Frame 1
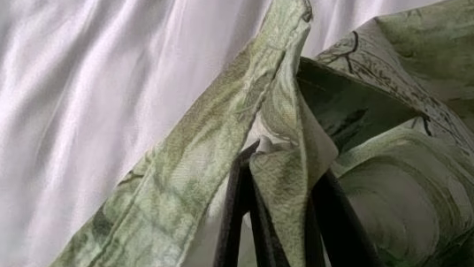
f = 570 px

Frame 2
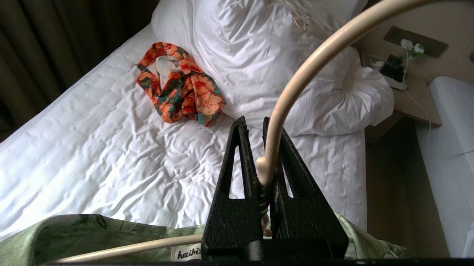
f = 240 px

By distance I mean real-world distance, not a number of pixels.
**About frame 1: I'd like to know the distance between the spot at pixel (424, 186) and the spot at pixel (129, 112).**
10.6 inches.

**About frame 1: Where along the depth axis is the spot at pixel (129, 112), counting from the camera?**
16.1 inches.

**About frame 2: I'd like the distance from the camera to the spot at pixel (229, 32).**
32.4 inches.

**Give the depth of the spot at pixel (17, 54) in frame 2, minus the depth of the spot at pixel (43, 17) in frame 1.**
31.2 inches.

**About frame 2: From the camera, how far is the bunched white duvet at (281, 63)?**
31.7 inches.

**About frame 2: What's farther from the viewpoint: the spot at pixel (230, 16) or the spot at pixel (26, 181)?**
The spot at pixel (230, 16).

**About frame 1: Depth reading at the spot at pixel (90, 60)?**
16.4 inches.

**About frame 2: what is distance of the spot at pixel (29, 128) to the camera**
29.9 inches.

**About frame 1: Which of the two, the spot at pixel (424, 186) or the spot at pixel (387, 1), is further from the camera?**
The spot at pixel (387, 1).

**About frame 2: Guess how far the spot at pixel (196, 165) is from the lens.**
31.4 inches.

